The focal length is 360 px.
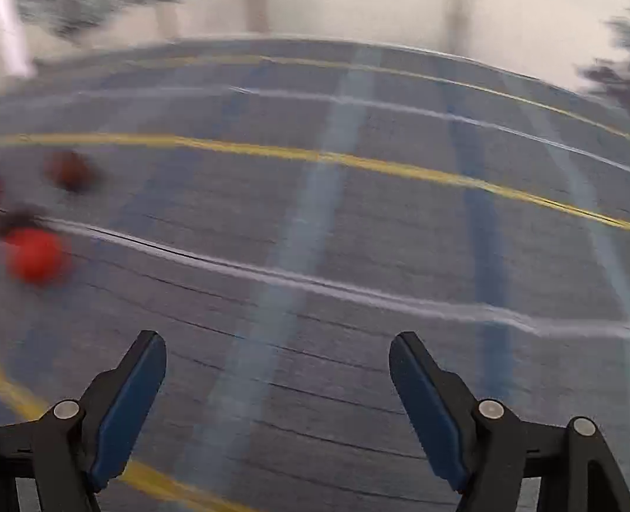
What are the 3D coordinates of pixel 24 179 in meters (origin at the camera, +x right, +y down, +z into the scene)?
(-0.257, -0.067, 0.239)

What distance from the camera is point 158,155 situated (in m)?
0.25

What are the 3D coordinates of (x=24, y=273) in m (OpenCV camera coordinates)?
(-0.155, 0.011, 0.148)

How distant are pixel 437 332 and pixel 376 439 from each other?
5.6cm

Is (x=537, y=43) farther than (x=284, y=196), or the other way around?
(x=537, y=43)

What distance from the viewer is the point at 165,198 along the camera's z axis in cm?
21.6

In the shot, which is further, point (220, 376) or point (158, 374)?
point (220, 376)

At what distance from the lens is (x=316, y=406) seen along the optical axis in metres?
0.13

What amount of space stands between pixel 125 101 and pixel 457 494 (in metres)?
0.44

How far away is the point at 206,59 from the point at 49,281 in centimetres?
38.3

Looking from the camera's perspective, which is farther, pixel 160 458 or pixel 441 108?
pixel 441 108

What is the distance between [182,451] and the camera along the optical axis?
0.380 ft

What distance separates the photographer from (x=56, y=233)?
0.19 m

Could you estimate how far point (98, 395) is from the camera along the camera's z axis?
0.07m

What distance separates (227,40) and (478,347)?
56.0cm

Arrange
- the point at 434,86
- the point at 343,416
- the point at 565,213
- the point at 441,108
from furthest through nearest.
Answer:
the point at 434,86 > the point at 441,108 > the point at 565,213 > the point at 343,416

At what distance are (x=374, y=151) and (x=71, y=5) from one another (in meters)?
1.58

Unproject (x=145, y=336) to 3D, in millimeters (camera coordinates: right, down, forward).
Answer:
(-51, 25, 99)

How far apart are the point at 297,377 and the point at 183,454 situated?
55 millimetres

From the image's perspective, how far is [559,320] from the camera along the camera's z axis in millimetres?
156

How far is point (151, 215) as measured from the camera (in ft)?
0.67

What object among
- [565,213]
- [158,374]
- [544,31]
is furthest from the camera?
[544,31]

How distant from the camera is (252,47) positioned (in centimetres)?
45.5
